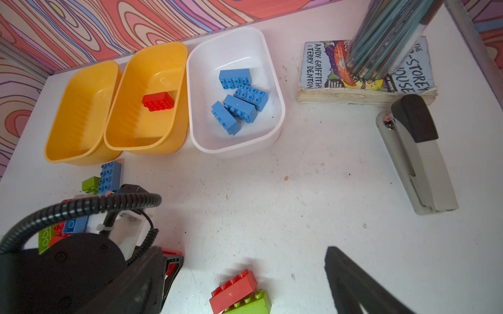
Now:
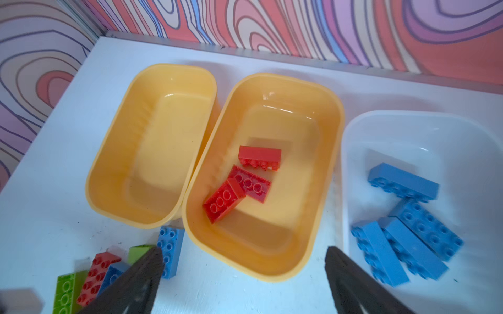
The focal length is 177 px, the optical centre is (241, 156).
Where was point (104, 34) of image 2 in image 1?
[51, 74]
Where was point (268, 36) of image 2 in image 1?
[157, 32]
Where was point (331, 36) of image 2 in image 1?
[191, 17]
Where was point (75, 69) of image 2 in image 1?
[32, 105]
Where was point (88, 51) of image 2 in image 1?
[40, 90]
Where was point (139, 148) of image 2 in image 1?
[84, 131]
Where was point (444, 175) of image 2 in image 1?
[263, 67]
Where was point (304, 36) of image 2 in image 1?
[177, 23]
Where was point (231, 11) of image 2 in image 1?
[126, 24]
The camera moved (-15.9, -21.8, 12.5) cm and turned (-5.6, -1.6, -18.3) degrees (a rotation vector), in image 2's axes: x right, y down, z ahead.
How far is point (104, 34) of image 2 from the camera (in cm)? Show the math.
In image 1: (51, 74)
Lens distortion: small, but non-square pixels can throw off triangulation
Depth by eye ≈ 50.4 cm
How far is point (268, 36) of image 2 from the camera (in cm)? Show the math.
In image 1: (157, 32)
Lens distortion: small, but non-square pixels can throw off triangulation
Depth by eye ≈ 35.6 cm
